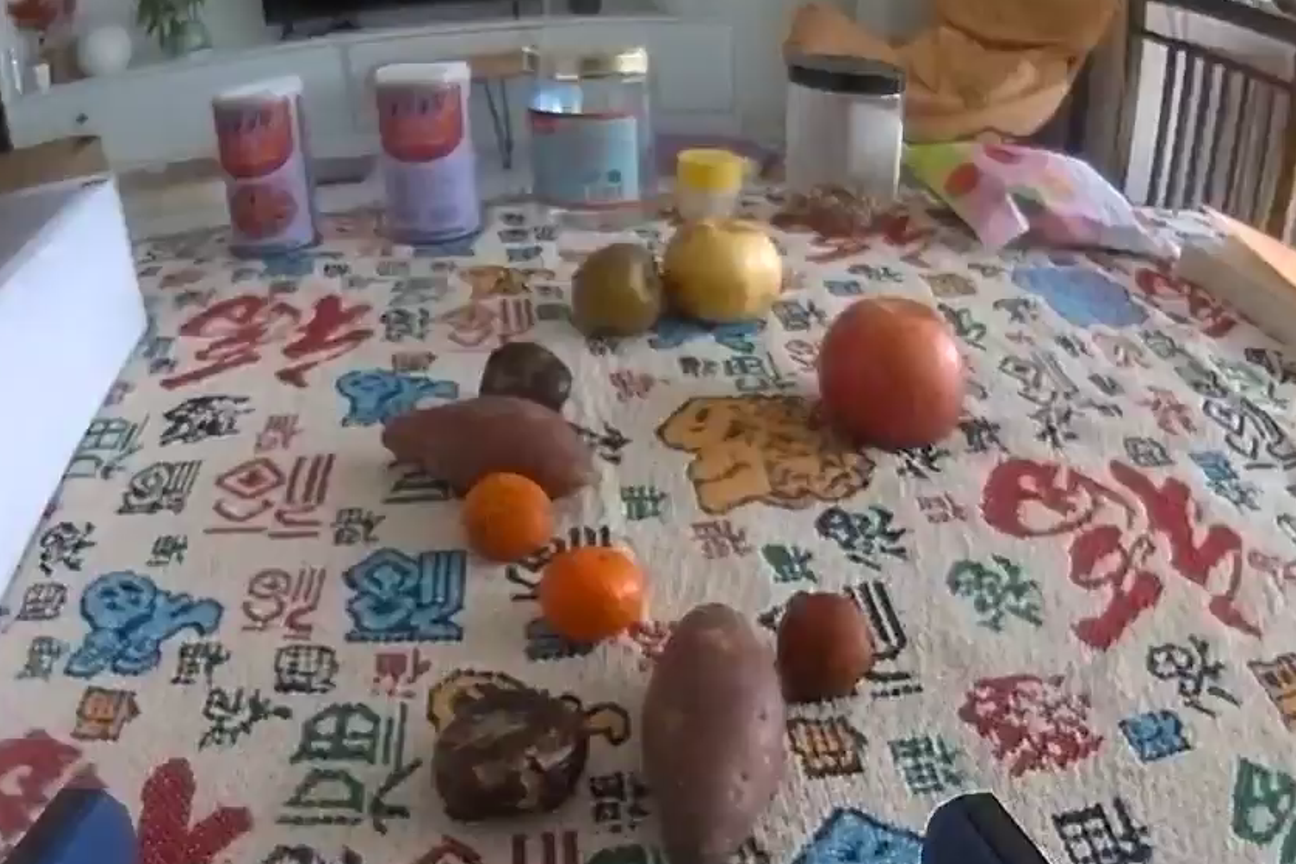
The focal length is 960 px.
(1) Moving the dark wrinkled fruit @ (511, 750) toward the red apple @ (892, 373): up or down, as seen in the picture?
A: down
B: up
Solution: B
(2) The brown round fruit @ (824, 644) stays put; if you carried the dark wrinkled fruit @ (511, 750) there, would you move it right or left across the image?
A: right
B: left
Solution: A
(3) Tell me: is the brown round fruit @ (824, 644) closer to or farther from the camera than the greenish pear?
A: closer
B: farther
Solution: A
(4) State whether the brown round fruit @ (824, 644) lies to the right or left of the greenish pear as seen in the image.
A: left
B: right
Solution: B
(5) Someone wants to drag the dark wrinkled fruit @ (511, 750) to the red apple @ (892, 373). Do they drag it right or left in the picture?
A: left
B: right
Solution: B
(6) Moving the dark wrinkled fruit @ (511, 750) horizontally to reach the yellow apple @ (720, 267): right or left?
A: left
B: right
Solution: B
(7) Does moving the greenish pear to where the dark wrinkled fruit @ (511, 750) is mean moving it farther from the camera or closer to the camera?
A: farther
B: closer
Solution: B
